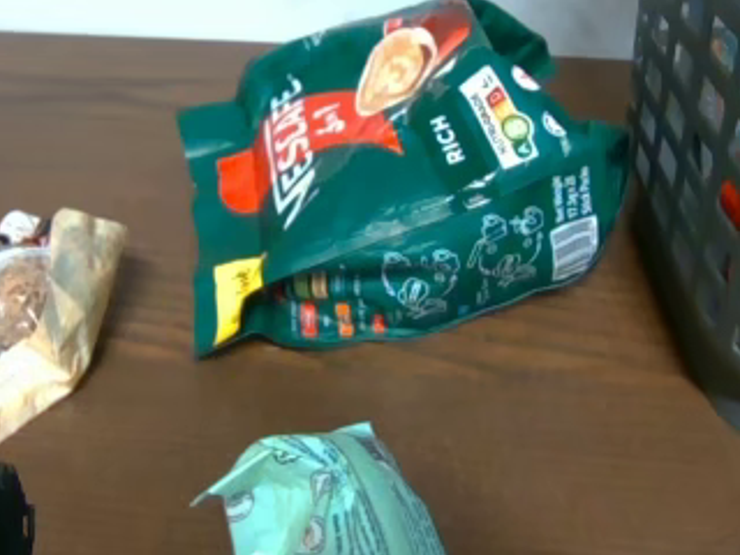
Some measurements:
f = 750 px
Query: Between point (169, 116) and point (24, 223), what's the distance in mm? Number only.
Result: 144
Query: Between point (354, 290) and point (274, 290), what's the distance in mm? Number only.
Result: 34
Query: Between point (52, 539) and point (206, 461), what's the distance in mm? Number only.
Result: 58
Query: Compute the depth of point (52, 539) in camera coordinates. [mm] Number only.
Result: 267
